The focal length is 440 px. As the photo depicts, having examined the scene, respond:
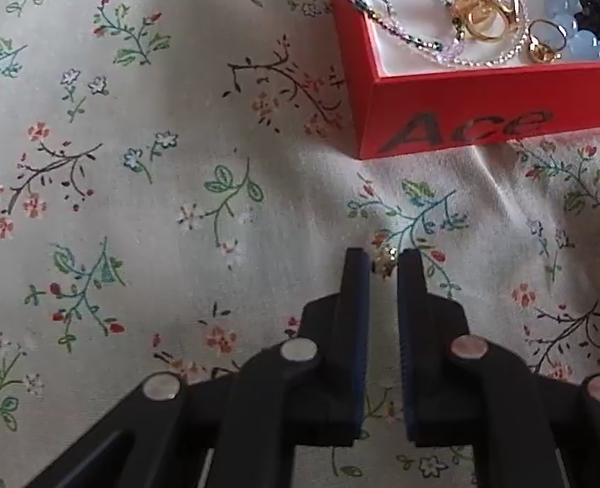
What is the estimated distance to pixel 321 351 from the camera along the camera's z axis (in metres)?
0.09

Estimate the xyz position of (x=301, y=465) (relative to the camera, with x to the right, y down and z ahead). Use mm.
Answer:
(-2, 76, 139)

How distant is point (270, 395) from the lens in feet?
0.25

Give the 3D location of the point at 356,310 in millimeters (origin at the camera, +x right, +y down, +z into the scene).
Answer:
(12, 14, 95)

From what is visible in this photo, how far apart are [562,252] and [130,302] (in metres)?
0.17

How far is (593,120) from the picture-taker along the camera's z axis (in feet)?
0.52

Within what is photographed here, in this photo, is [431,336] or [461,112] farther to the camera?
[461,112]

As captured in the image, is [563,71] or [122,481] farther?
[563,71]

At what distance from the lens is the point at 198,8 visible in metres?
0.18

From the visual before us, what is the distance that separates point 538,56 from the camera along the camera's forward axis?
141 mm

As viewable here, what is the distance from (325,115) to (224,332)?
9.1cm

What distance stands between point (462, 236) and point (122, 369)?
134 millimetres

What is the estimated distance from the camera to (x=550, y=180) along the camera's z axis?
0.17 metres

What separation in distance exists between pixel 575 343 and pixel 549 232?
4.9cm

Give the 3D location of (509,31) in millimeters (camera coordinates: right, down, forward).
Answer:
(79, -80, 141)

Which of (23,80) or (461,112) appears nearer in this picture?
(461,112)

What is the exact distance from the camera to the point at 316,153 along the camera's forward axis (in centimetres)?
16.4

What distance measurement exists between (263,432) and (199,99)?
0.457ft

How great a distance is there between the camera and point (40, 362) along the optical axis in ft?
0.47

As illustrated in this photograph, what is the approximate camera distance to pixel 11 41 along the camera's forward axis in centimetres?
17.6

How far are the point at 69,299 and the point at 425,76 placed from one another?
0.475ft

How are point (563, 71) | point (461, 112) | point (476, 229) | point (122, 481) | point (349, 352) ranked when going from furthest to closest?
point (476, 229), point (461, 112), point (563, 71), point (349, 352), point (122, 481)

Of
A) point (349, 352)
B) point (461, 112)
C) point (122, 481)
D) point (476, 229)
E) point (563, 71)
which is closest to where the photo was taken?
point (122, 481)
